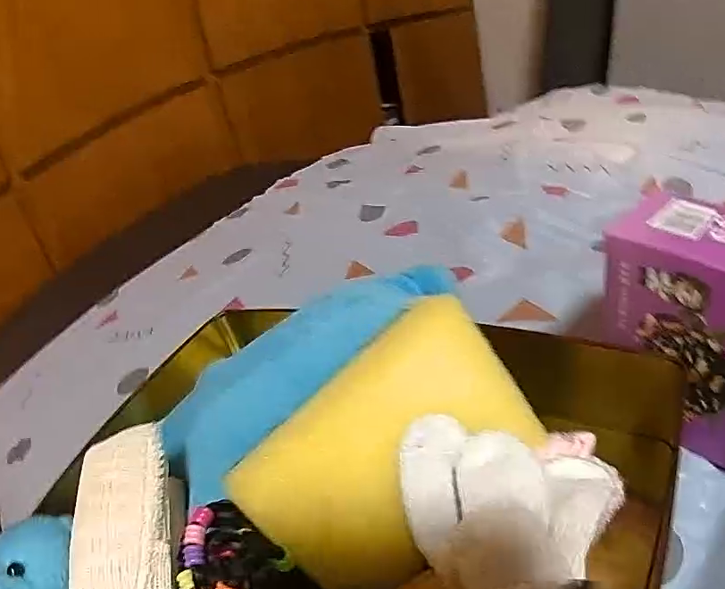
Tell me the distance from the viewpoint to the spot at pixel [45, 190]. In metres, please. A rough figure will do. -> approximately 0.79 m
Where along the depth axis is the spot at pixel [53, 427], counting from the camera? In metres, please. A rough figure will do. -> approximately 0.40 m
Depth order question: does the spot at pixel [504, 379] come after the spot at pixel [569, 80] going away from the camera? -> no
